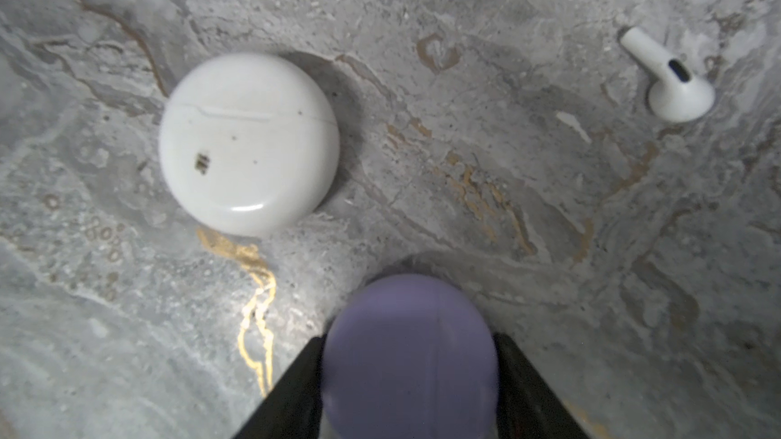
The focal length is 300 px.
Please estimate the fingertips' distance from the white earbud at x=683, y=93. It measures 11.0 centimetres.
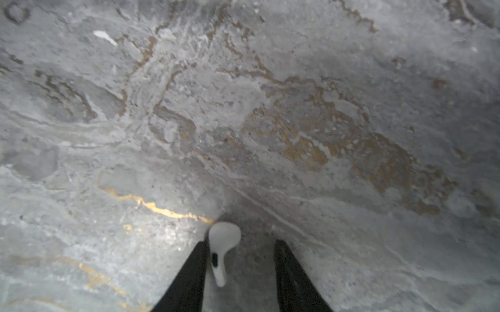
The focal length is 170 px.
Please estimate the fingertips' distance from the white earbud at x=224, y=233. It measures 1.2 centimetres.
